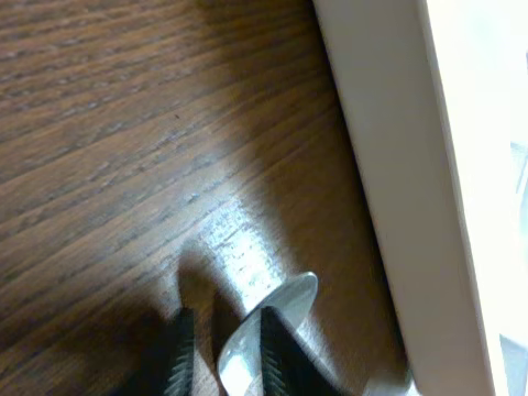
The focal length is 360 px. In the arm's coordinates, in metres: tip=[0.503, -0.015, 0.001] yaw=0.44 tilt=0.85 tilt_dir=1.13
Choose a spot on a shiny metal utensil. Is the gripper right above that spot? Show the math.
Shiny metal utensil: pixel (234, 374)
Where the gripper would land: (198, 315)
Offset right in the picture: about 0.012 m
Offset up in the picture: about -0.019 m
Picture right, in the arm's axes = (cos(yaw), sin(yaw)) = (cos(0.44), sin(0.44)) = (0.905, 0.426)
Picture up, in the arm's axes = (-sin(yaw), cos(yaw)) = (-0.426, 0.905)
Move = offset right * picture right + offset up * picture up = 0.012 * (0.905, 0.426) + (-0.019) * (-0.426, 0.905) = (0.019, -0.012) m
Target = tip + move = (0.503, -0.015) + (0.019, -0.012) = (0.522, -0.027) m
Length of the move = sqrt(0.019^2 + (-0.012)^2) = 0.022 m
Lined up (within 0.02 m)? 0.022 >= 0.02, so no
